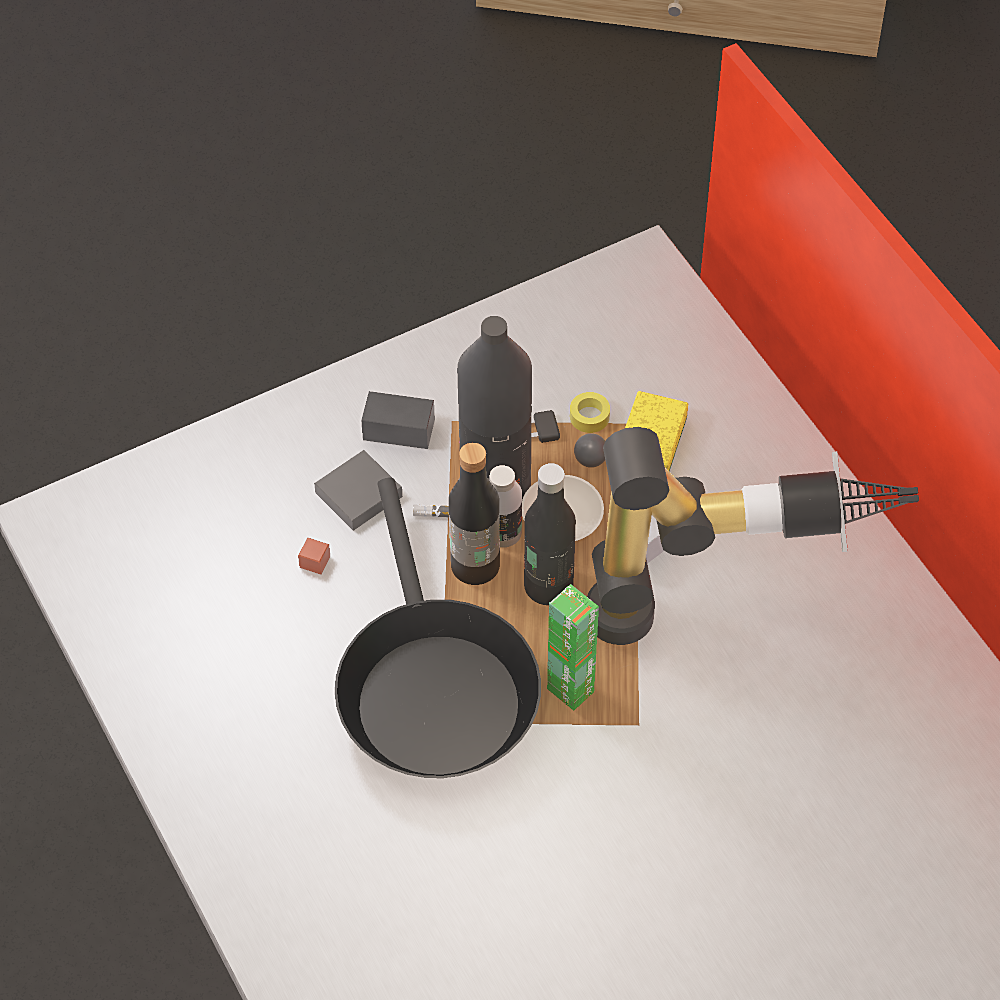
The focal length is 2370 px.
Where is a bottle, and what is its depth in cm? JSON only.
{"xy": [508, 504], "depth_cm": 283.8}
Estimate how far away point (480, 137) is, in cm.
440.7
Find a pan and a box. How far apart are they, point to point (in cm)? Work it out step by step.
Pan: at (435, 677), depth ≈ 279.8 cm
Box: at (354, 489), depth ≈ 293.2 cm
Gap in the image plane ≈ 24.6 cm
Depth gap = 293.2 - 279.8 = 13.4 cm
Distance = √(gap in the image plane² + depth gap²) = √(24.6² + 13.4²) = 28.0 cm
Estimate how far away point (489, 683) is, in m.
2.79
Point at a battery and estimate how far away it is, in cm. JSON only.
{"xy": [431, 510], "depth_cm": 292.4}
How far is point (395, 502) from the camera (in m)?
2.87
